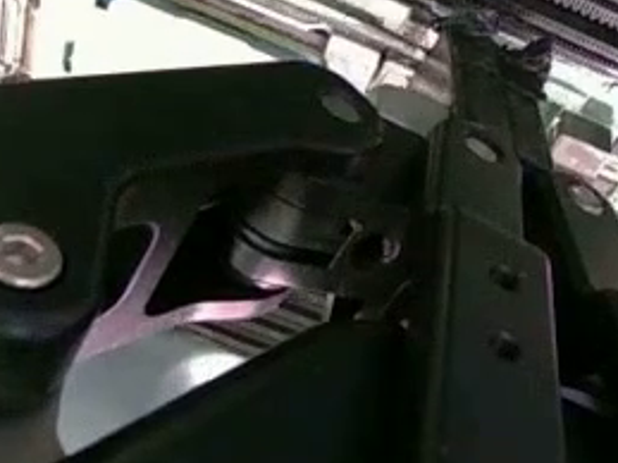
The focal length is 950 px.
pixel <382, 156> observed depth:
11.7 centimetres
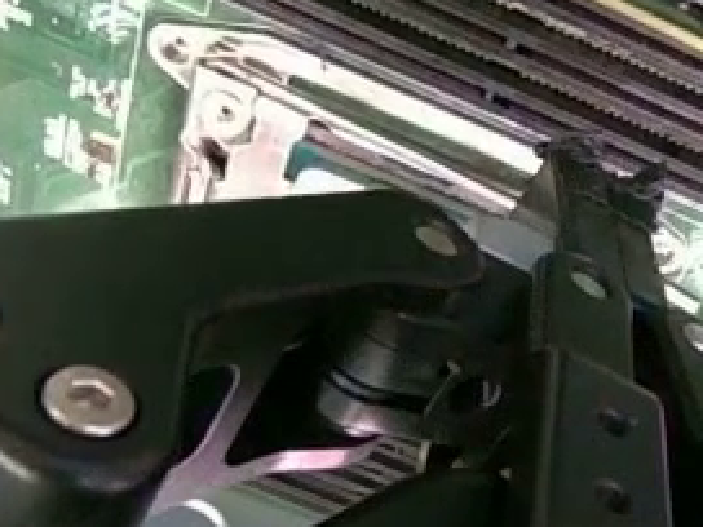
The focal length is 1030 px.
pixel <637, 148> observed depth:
16.7 centimetres
